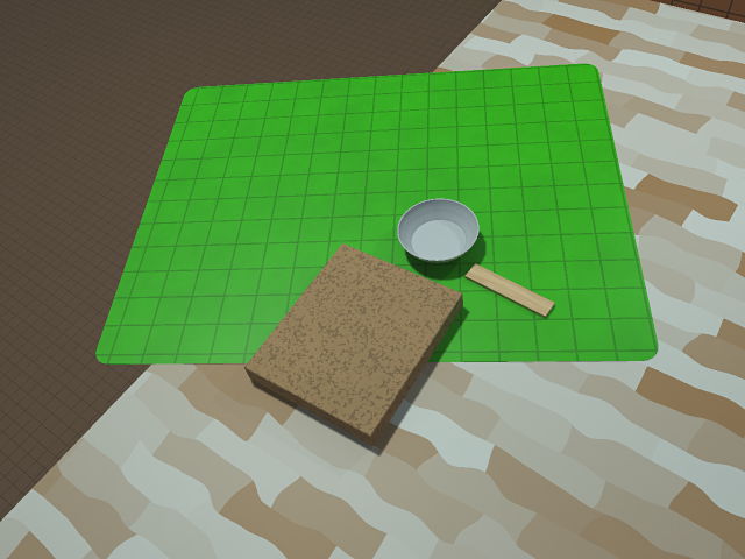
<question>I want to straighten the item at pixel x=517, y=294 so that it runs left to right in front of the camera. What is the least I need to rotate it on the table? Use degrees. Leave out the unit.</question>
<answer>37</answer>
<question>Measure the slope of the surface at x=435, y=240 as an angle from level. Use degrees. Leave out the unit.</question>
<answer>0</answer>
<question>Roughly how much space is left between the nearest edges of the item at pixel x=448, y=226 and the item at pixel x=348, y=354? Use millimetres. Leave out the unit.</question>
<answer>18</answer>
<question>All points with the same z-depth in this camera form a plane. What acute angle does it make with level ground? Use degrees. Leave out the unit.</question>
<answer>37</answer>
